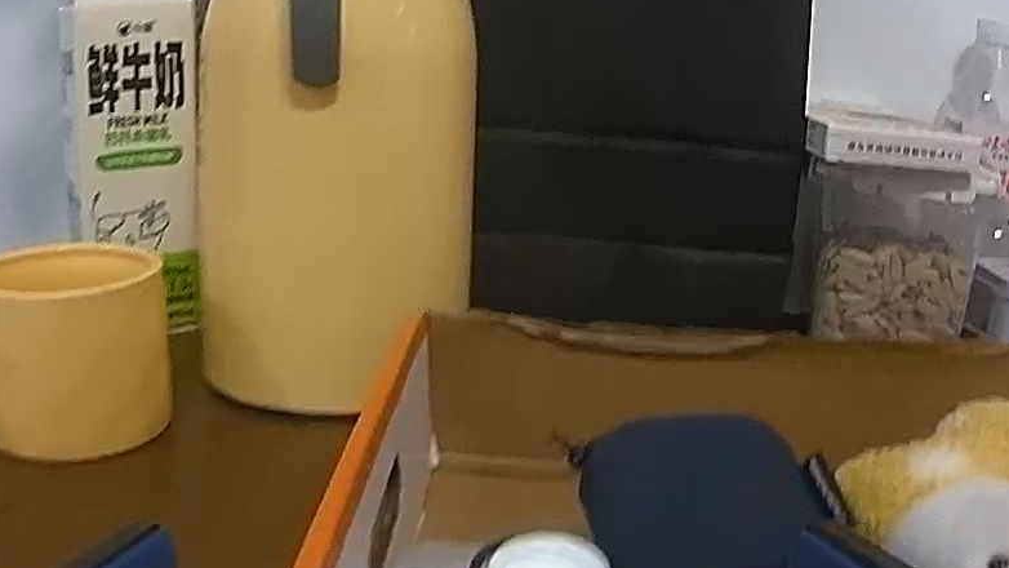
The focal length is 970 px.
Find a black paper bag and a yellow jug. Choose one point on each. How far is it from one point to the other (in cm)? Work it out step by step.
Black paper bag: at (640, 50), depth ≈ 54.1 cm
Yellow jug: at (337, 102), depth ≈ 41.3 cm
Offset across the image ≈ 16.5 cm
Depth offset = 54.1 − 41.3 = 12.8 cm
Total distance = √(offset across the image² + depth offset²) = √(16.5² + 12.8²) = 20.9 cm
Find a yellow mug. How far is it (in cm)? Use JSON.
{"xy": [66, 354], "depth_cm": 37.7}
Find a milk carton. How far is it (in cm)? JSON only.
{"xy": [130, 115], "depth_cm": 51.4}
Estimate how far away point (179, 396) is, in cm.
46.6
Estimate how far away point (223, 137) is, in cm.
43.3
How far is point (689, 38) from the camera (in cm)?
53.4
